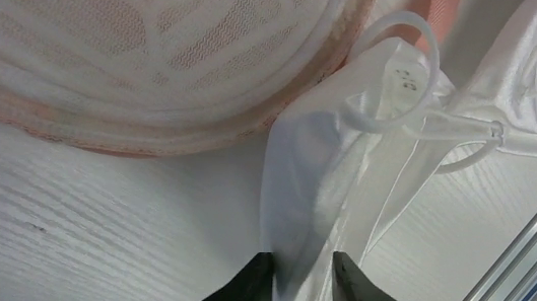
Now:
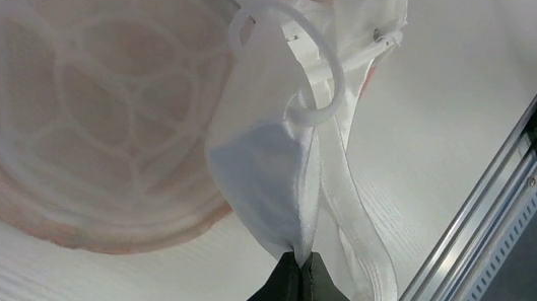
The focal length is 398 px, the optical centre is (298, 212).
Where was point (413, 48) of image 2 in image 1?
out of view
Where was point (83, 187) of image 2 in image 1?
[73, 53]
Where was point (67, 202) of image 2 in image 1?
[51, 75]
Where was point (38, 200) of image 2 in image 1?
[5, 69]
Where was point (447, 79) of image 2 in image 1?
out of view
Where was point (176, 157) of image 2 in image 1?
[211, 9]
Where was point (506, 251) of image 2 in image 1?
out of view
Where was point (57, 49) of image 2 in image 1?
out of view
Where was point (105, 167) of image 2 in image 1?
[103, 20]
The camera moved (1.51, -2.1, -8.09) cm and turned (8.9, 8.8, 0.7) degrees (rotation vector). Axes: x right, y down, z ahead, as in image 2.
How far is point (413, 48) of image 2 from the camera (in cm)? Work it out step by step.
In image 1: out of view, so can't triangulate
Depth by eye ≈ 31.9 cm
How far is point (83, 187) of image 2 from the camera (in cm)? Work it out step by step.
In image 1: (73, 53)
Lens distortion: small
Corrected for the turn = (73, 53) rotated by (-8.9, -8.8, -0.7) degrees = (-3, 112)
Parallax in x = -3 - 83 = -86 px
Pixels from centre = -3 - 298 = -301 px
Depth = (focal length · move right - pixels from centre · move ahead) / parallax = (398 · 1.51 - (-301) · (-8.09)) / (-86) = (600.98 - 2435.09) / (-86) = -1834.11 / (-86) = 21.3 cm
